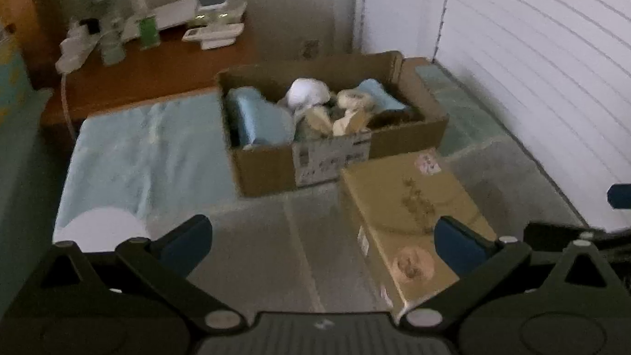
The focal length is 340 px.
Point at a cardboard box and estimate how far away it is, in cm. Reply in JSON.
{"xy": [262, 169], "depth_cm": 30.7}
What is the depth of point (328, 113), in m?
0.359
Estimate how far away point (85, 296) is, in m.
0.056
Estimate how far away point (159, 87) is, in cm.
57.9
